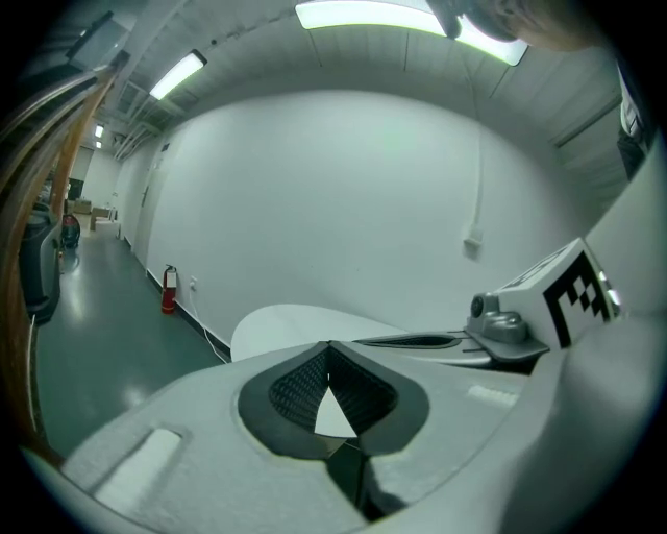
Q1. Give me the depth of the point at (343, 348).
A. 9 cm
B. 15 cm
A1. A

Q2. Find the real distance, not the image one, between the point at (339, 309) and the point at (343, 348).
A. 20 cm
B. 37 cm
C. 70 cm
A2. C

Q3. Out of the point at (229, 326) and the point at (331, 189), which is closer in?
A. the point at (331, 189)
B. the point at (229, 326)
A3. A

Q4. How far does the camera sit from the point at (434, 144)?
A. 45 cm
B. 64 cm
C. 23 cm
D. 32 cm
A4. B

Q5. I'd like the distance from the camera to the point at (339, 309).
A. 77 cm
B. 120 cm
A5. A

Q6. How far off is the point at (293, 139) from whoever took this picture?
A. 148 cm
B. 84 cm
C. 464 cm
D. 262 cm
A6. B

Q7. What is the depth value of the point at (198, 270)?
A. 64 cm
B. 39 cm
C. 105 cm
D. 23 cm
A7. C

